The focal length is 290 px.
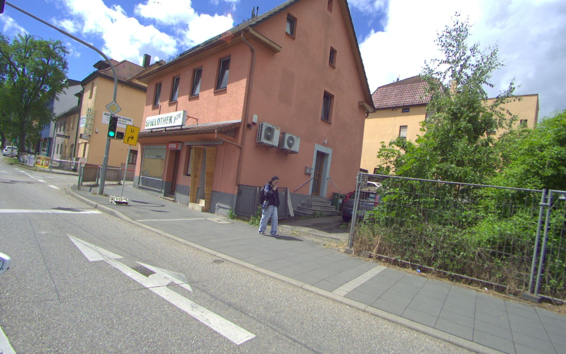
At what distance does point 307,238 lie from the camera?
8.46 m

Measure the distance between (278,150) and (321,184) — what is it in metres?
3.75

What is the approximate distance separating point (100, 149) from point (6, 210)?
69.1ft

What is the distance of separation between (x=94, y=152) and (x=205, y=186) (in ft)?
62.1

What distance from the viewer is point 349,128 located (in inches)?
623

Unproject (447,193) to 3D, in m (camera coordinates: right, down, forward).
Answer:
(4.61, 0.23, 8.24)

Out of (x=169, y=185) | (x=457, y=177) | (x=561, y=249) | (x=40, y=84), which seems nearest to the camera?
(x=561, y=249)

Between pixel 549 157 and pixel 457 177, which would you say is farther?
pixel 457 177

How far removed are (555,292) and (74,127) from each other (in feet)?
125

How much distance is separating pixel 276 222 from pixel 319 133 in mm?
6998

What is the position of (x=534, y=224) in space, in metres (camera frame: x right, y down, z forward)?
(4.99, 0.77, 5.80)

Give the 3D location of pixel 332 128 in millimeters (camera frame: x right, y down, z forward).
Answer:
(2408, -2732, 14629)

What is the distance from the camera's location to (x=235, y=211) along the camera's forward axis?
34.9 ft

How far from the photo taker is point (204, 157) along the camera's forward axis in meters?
12.2

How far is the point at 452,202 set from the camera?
795cm

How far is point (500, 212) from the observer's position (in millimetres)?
6583

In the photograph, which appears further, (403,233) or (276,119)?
(276,119)

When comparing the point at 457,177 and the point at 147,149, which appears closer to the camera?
the point at 457,177

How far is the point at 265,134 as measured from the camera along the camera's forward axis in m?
10.8

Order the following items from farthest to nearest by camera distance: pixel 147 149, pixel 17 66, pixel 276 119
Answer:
pixel 17 66 → pixel 147 149 → pixel 276 119

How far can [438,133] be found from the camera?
329 inches

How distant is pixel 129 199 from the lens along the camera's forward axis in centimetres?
1203

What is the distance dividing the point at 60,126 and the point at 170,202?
107 ft
